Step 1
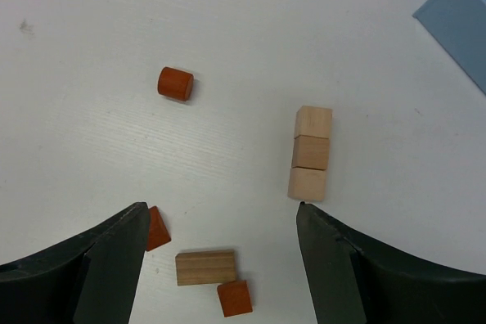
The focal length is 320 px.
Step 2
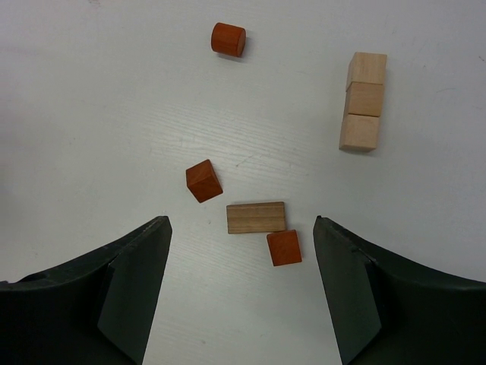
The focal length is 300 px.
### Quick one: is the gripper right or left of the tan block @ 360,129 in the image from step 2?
Left

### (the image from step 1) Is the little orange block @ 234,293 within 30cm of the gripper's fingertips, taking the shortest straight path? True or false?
True

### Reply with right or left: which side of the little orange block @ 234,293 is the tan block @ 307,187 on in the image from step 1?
Right

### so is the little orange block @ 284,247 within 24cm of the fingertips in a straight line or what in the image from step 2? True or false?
True

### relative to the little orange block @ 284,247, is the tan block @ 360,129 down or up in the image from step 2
Up

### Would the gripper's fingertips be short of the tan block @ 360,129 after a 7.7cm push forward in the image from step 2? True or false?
True

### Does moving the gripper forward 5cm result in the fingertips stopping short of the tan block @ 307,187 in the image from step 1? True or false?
True

